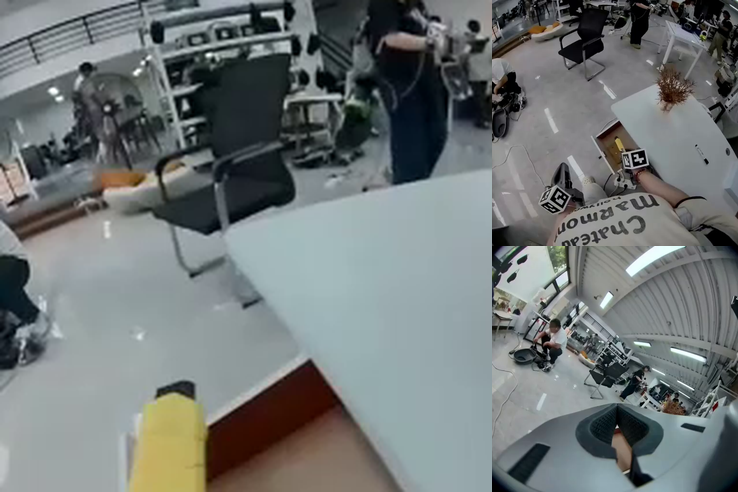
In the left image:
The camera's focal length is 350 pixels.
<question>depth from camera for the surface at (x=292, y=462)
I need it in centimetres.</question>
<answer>It's 37.0 cm away.</answer>
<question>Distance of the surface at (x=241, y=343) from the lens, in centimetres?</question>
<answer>Around 133.9 cm.</answer>
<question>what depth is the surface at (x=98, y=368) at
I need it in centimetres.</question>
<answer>130.5 cm.</answer>
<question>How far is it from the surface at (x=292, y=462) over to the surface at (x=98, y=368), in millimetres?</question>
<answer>approx 1181 mm</answer>
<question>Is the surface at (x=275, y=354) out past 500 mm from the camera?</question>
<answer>Yes</answer>
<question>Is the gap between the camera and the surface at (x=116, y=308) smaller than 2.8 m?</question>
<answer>Yes</answer>
